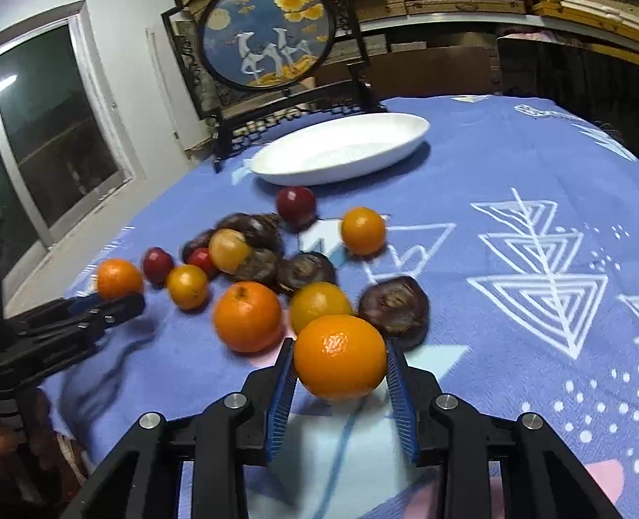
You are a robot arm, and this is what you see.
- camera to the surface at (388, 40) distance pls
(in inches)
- 41.3 inches.
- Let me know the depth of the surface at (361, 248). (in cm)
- 21.0 centimeters.
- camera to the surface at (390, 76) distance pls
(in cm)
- 111.3 centimeters.
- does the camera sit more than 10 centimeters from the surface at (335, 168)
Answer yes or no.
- Yes.
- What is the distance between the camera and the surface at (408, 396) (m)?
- 0.075 meters.
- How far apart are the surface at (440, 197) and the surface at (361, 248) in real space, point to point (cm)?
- 11.3 centimeters.
